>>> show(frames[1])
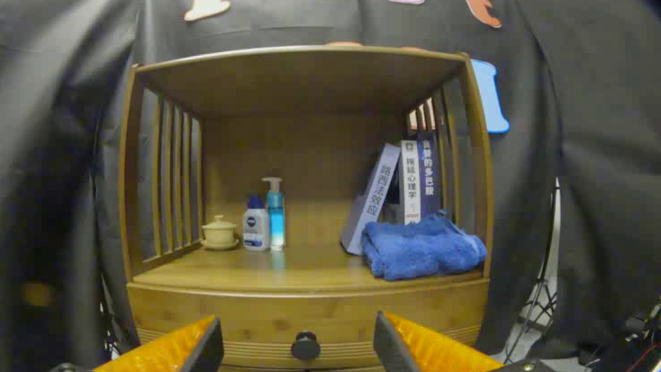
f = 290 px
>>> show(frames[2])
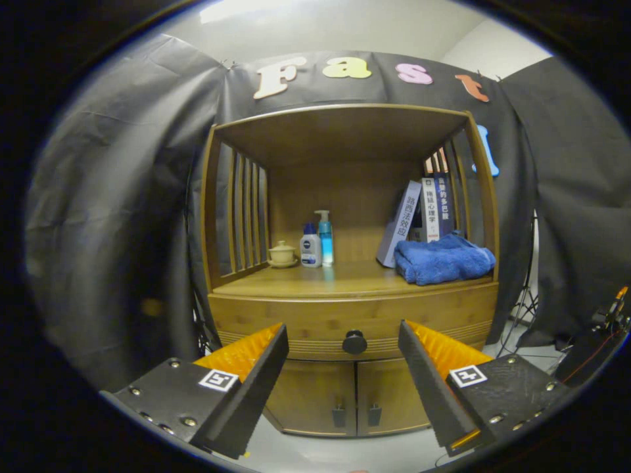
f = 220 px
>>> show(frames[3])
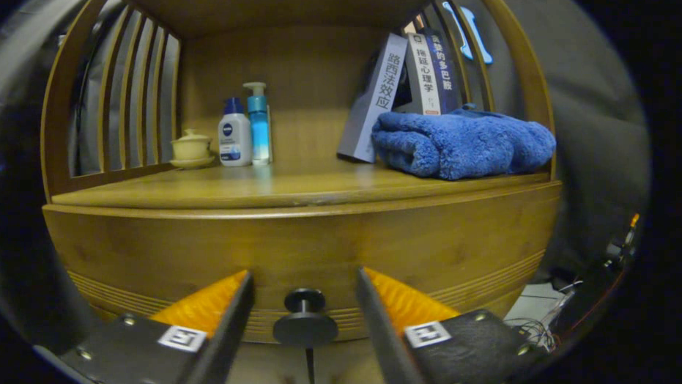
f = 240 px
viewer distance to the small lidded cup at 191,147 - 35.3 centimetres
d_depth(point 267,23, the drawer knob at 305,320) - 27.9 centimetres
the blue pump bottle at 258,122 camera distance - 39.1 centimetres
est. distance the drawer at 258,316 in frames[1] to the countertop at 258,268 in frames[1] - 12.7 centimetres
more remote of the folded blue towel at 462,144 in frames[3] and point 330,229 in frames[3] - the folded blue towel at 462,144 in frames[3]
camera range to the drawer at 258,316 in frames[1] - 34.8 centimetres
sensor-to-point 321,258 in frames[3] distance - 14.6 centimetres
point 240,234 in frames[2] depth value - 51.5 centimetres
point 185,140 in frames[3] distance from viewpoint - 34.4 centimetres
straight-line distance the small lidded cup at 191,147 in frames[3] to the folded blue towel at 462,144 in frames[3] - 40.3 centimetres
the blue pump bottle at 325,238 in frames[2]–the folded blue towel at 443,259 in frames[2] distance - 36.1 centimetres
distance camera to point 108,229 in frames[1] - 64.4 centimetres
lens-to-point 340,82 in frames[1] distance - 53.4 centimetres
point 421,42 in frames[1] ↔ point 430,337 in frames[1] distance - 106.3 centimetres
